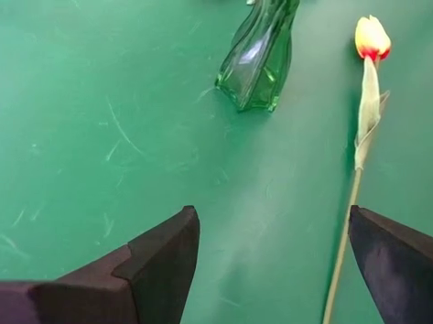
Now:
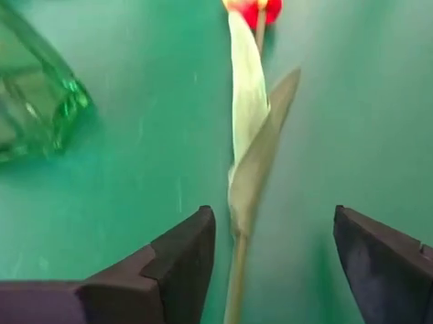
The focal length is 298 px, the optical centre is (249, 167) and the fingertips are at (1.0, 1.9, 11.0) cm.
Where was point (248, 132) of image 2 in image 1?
[367, 125]
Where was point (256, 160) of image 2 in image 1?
[369, 140]
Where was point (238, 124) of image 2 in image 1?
[362, 120]
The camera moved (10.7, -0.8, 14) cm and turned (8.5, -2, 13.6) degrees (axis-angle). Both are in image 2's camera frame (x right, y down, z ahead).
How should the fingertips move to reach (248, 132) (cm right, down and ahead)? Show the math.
In image 1: (367, 125)
Lens distortion: small
Without the rotation = (367, 125) rotated by (-8.5, 2, -13.6) degrees = (369, 141)
Shift in x = 369 − 248 = 121 px
Pixels from centre = 369 − 249 = 120 px
Depth = (focal length × move right − pixels from centre × move ahead) / shift = (298 × 10.7 − 120 × 14) / 121 = (3188.6 − 1680) / 121 = 1508.6 / 121 = 12.5 cm
Right of the camera = (x − centre x) × depth / focal length = (248 − 249) × 12.5 / 298 = 0.0 cm
Down from the camera = (y − centre y) × depth / focal length = (132 − 167) × 12.5 / 298 = -1.5 cm
From the fingertips = (right, down, depth) − fingertips = (0.0, -1.5, 12.5) − (1.0, 1.9, 11.0) = (-1.0, -3.4, 1.5) cm
Between the fingers? no
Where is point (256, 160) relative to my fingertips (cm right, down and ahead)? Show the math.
In image 1: (369, 140)
Lens distortion: small
Without the rotation = (369, 140) rotated by (-8.5, 2, -13.6) degrees = (375, 155)
Shift in x = 375 − 256 = 119 px
Pixels from centre = 375 − 249 = 126 px
Depth = (focal length × move right − pixels from centre × move ahead) / shift = (298 × 10.7 − 126 × 14) / 119 = (3188.6 − 1764) / 119 = 1424.6 / 119 = 12.0 cm
Right of the camera = (x − centre x) × depth / focal length = (256 − 249) × 12.0 / 298 = 0.3 cm
Down from the camera = (y − centre y) × depth / focal length = (160 − 167) × 12.0 / 298 = -0.3 cm
From the fingertips = (right, down, depth) − fingertips = (0.3, -0.3, 12.0) − (1.0, 1.9, 11.0) = (-0.7, -2.2, 1.0) cm
Between the fingers? no
